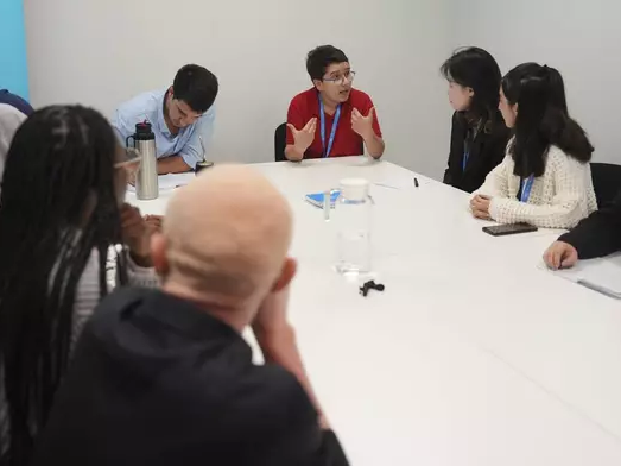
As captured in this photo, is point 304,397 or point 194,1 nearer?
point 304,397

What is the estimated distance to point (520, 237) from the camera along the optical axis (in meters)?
2.38

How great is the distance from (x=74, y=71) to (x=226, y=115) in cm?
89

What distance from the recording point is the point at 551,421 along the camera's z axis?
4.31 ft

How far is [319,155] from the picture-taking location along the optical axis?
3730 mm

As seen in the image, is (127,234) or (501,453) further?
(127,234)

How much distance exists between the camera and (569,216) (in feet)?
7.94

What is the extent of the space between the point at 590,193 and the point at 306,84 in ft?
7.61

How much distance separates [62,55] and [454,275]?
2.69 metres

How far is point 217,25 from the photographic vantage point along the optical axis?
4.15 m

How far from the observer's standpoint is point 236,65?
4252 millimetres

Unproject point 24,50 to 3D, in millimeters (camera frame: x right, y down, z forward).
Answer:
(-1313, -837, 3341)

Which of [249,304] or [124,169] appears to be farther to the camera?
[124,169]

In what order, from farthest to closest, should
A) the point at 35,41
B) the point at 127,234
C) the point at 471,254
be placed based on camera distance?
the point at 35,41, the point at 471,254, the point at 127,234

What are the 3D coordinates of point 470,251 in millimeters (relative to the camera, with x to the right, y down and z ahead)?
(485, 56, 2223)

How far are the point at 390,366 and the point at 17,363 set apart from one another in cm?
73

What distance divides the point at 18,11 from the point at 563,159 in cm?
244

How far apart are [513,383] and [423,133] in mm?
3659

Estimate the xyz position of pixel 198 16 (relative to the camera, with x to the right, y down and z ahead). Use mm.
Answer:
(-625, -1214, 4092)

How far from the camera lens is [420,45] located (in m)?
4.77

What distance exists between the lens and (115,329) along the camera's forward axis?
0.83 meters

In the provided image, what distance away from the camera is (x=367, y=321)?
1722 millimetres

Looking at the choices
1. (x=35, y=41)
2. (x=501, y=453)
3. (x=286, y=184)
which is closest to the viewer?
(x=501, y=453)
